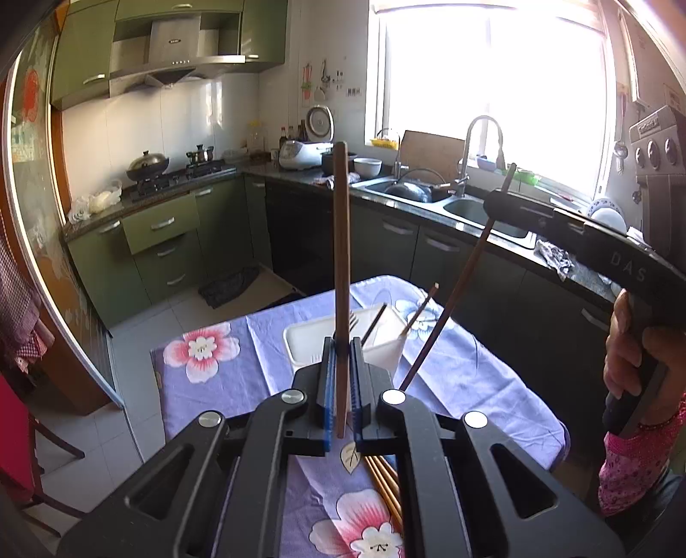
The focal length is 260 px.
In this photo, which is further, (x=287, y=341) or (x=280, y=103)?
(x=280, y=103)

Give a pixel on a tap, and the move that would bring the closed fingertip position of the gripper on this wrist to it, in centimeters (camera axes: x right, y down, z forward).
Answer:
(466,159), offset (57.8, -59.7, 89.5)

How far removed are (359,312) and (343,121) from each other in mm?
1659

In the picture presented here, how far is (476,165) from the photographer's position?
113.3 centimetres

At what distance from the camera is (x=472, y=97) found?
3.415 ft

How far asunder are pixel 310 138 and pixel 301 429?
187.4 cm

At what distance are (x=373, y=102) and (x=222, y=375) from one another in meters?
1.699

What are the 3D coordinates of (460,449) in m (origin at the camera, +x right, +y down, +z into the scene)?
(0.037, 0.051, 0.063)

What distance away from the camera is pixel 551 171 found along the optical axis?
93.9 cm

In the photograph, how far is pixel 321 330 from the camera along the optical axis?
0.326 meters

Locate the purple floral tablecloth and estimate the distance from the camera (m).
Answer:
[215, 378], 0.410 m

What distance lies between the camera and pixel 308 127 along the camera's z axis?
5.165ft

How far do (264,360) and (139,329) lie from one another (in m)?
1.578

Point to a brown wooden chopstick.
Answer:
(341, 241)

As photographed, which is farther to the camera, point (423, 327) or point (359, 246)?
point (359, 246)

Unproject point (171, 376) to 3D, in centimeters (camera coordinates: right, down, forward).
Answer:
(-31.9, 17.8, 39.8)

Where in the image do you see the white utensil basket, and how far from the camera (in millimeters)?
[309,339], 323 millimeters

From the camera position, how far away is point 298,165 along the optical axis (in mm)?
1437

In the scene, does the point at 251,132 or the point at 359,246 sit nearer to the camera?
the point at 359,246

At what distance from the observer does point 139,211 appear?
114.2 centimetres

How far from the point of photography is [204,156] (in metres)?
1.563
